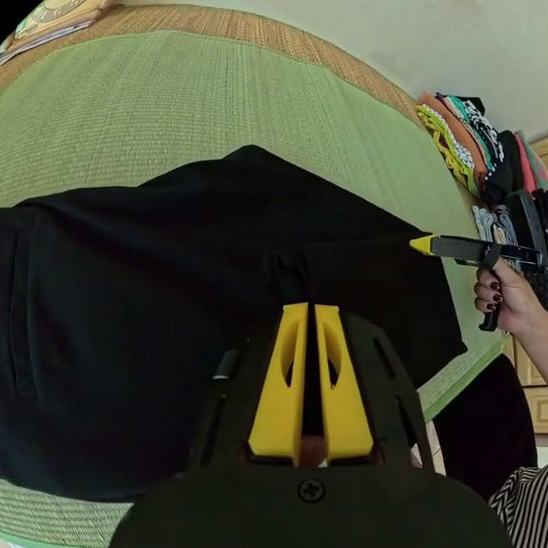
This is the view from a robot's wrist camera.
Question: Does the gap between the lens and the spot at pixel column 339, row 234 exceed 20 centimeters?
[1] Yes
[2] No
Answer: [1]

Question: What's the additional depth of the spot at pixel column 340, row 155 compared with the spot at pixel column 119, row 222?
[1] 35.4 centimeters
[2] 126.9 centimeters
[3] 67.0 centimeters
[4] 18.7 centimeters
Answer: [4]

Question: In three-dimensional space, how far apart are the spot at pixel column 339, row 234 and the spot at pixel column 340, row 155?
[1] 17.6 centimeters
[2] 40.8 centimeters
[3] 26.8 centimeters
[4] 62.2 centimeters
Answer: [1]

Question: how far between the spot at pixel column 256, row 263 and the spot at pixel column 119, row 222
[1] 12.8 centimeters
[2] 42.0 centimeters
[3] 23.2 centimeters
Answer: [1]

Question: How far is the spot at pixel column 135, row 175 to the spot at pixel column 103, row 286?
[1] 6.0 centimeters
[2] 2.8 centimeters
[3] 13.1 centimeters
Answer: [3]

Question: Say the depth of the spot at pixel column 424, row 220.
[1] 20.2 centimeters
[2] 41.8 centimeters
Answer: [2]

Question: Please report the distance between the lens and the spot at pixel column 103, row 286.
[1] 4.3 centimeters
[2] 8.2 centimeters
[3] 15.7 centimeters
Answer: [3]

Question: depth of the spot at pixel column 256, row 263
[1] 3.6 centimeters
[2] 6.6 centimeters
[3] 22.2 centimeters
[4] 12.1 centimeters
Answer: [3]

